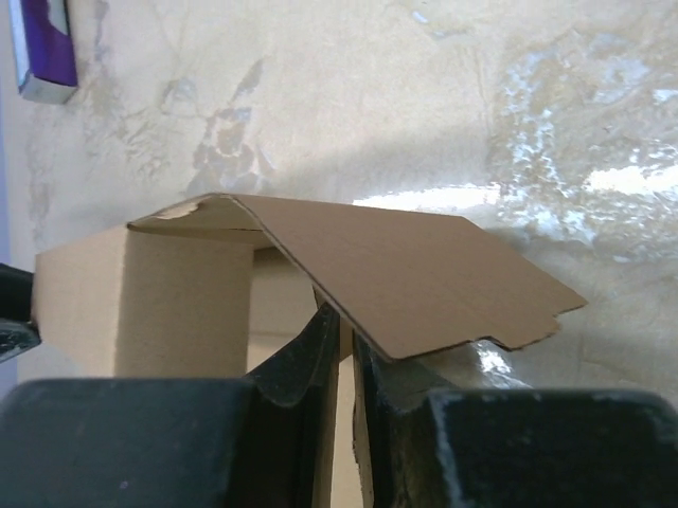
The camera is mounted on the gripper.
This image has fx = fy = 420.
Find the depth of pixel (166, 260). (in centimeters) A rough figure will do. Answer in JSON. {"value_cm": 15}
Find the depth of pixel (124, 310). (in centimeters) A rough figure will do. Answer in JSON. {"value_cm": 14}
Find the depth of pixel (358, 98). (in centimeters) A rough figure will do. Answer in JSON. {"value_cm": 21}
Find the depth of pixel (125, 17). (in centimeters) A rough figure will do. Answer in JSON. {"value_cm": 36}
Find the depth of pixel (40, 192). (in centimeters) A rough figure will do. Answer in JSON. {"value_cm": 51}
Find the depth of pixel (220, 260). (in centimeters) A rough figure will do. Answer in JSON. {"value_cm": 16}
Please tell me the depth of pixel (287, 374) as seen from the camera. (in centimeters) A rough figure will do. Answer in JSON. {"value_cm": 8}
